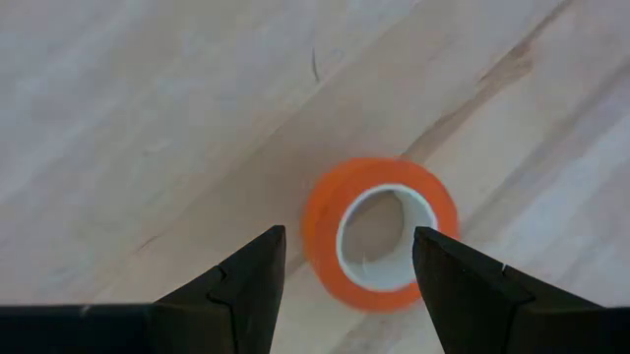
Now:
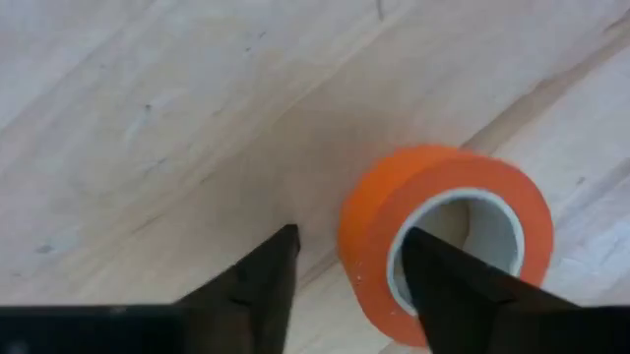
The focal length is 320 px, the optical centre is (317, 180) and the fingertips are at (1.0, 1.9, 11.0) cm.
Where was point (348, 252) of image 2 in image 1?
[309, 241]
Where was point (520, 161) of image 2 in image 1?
[438, 173]
